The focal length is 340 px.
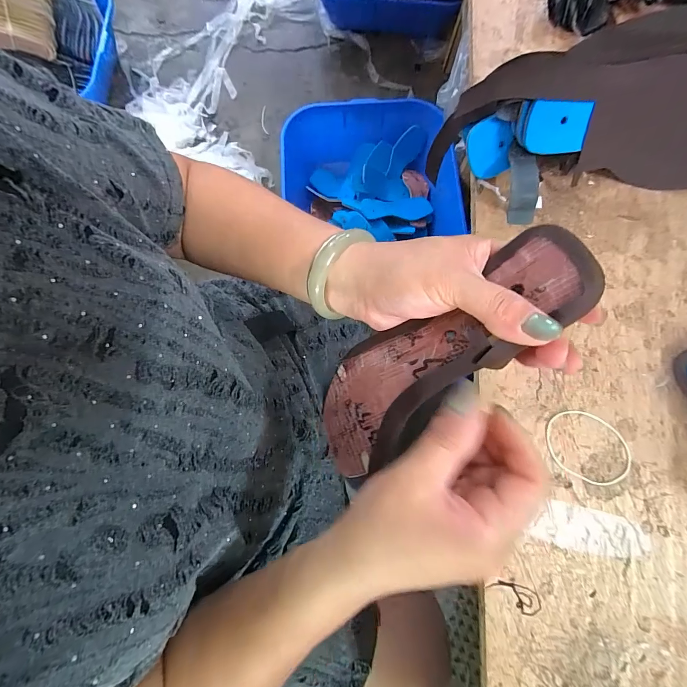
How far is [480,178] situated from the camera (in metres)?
0.369

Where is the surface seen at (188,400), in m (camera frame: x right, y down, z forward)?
(-0.102, 0.038, 0.221)

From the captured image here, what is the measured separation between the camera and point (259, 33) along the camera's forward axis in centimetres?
128.4

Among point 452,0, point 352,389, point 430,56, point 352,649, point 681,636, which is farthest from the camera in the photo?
point 430,56

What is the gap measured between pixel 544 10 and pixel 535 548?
616 mm

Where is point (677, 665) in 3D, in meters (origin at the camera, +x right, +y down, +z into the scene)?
(0.279, 0.269, 0.280)

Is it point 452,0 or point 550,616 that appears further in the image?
point 452,0

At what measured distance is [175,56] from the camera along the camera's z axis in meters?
1.256

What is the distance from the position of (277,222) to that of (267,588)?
0.266 m

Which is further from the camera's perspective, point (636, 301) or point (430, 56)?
point (430, 56)

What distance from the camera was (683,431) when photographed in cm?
32.3

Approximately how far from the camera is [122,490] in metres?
0.182

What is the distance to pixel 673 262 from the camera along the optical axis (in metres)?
0.359

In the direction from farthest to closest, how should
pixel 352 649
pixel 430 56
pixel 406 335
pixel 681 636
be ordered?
1. pixel 430 56
2. pixel 352 649
3. pixel 681 636
4. pixel 406 335

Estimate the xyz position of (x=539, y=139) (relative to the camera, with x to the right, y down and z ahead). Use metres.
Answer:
(0.192, -0.200, 0.330)

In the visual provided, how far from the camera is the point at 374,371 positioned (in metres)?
0.233

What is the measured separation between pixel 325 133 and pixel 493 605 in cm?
123.2

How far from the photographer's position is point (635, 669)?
0.279m

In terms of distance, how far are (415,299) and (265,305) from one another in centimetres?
29.9

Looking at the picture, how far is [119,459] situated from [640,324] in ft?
1.521

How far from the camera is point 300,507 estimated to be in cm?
38.1

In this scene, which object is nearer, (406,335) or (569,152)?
(406,335)

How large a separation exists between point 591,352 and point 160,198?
415mm
